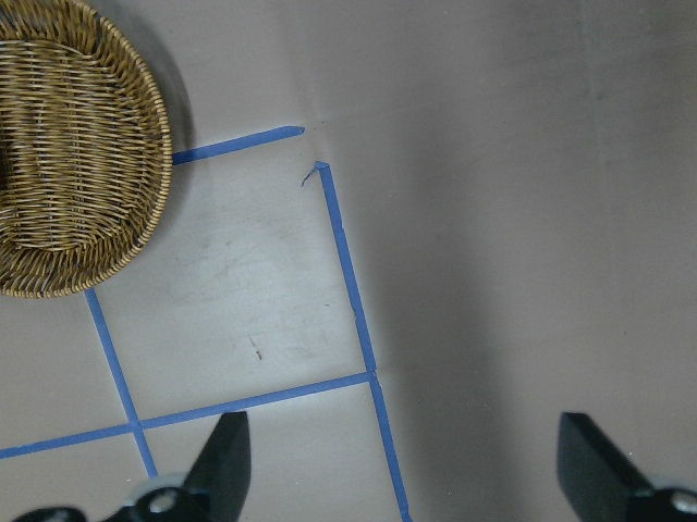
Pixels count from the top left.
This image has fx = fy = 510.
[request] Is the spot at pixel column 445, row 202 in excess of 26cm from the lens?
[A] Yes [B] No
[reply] A
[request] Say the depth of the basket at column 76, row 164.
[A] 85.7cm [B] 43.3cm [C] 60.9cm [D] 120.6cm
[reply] B
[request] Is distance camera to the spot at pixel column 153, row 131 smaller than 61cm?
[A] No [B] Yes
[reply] B
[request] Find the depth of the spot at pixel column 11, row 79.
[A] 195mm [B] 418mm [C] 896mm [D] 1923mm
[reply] B
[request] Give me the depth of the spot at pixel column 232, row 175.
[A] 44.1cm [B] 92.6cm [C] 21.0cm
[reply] A
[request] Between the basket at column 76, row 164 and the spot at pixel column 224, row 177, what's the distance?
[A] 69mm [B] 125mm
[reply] B
